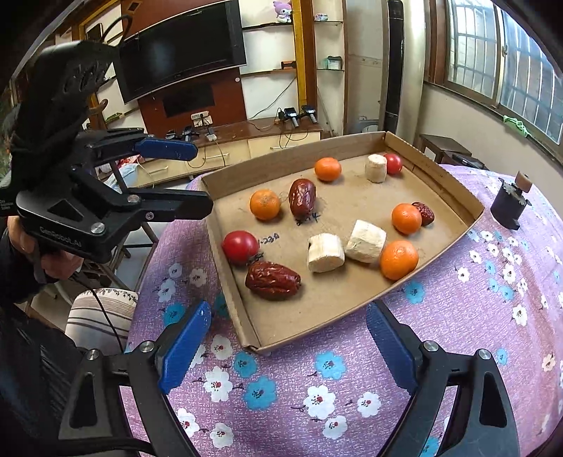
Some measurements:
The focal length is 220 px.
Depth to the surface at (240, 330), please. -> Around 4.9in.
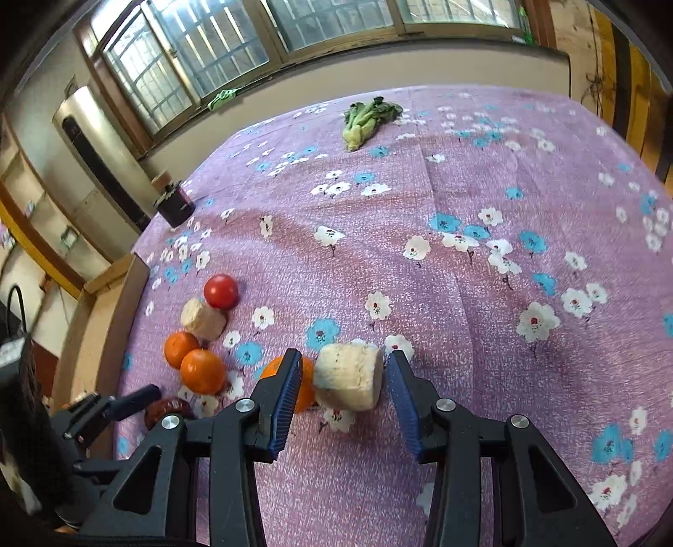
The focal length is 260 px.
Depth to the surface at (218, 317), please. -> Around 7.6in.
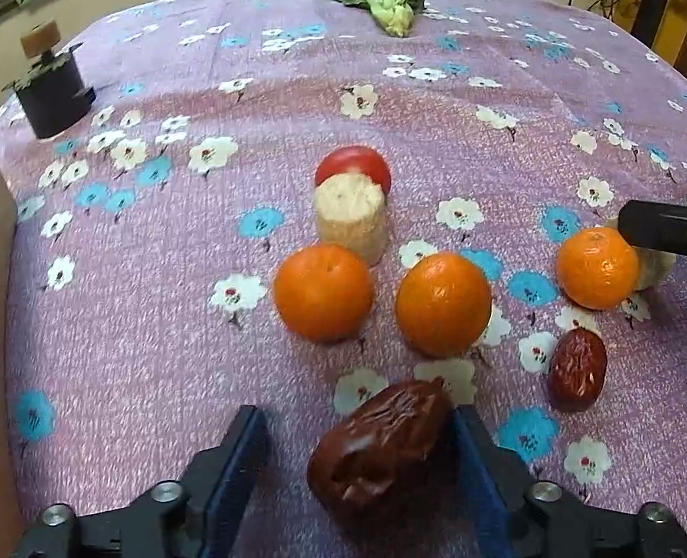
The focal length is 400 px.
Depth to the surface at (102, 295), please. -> Around 6.1in.
